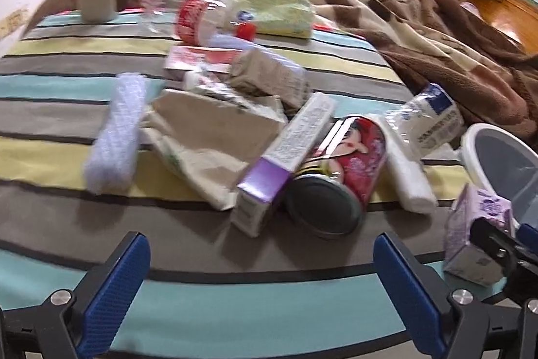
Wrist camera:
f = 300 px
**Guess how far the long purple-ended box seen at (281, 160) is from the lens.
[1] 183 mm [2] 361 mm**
1

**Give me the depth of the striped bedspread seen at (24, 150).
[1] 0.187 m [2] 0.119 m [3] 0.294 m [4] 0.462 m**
1

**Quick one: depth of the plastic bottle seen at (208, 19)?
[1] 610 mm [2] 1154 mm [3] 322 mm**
3

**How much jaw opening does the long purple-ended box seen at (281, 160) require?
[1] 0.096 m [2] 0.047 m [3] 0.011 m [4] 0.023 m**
4

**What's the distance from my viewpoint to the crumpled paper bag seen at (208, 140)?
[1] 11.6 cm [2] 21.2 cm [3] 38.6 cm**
2

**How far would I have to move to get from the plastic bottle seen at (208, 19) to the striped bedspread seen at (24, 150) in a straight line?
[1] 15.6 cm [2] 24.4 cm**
2

